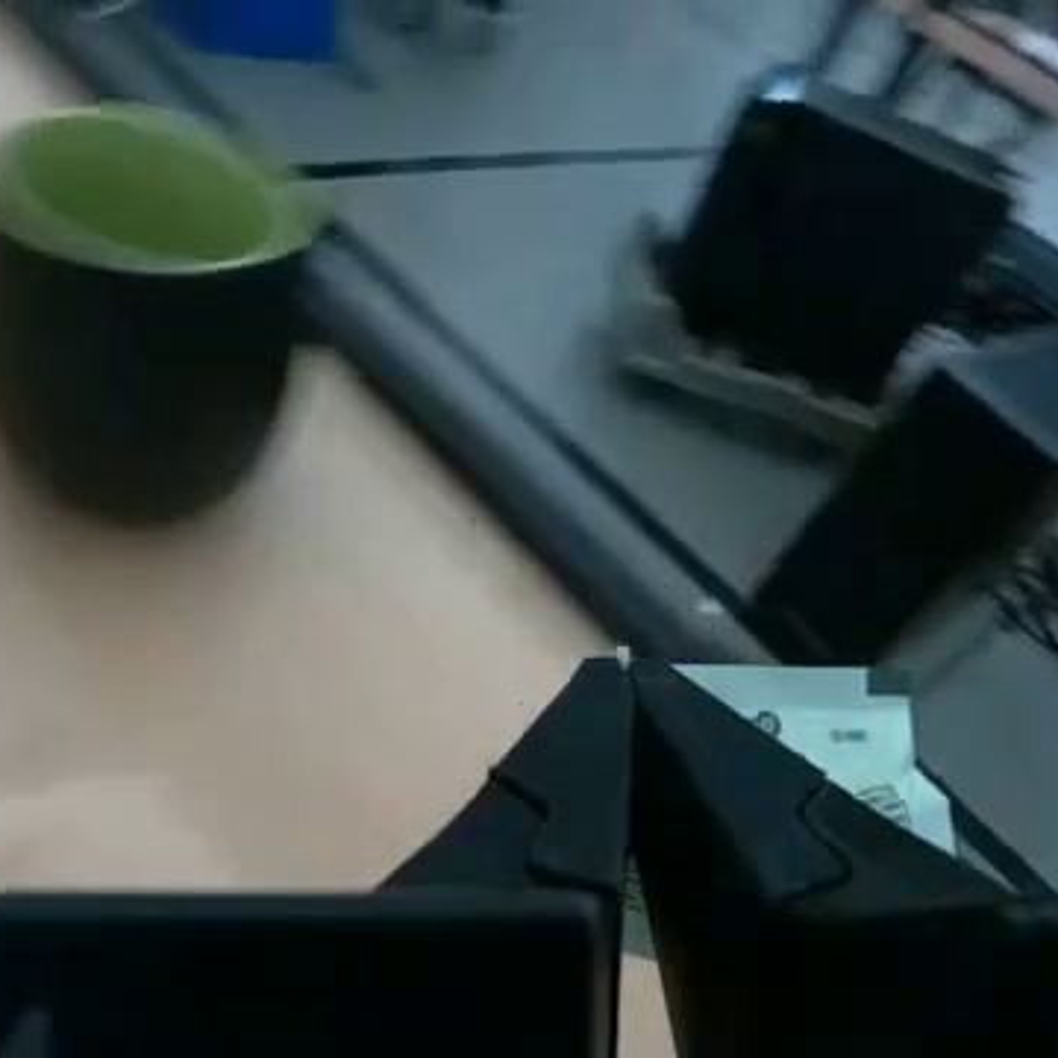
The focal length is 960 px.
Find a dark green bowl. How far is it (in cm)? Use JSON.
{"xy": [154, 289], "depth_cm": 24.3}
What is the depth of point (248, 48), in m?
2.523
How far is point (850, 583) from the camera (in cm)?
157.4
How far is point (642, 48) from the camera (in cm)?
355.3
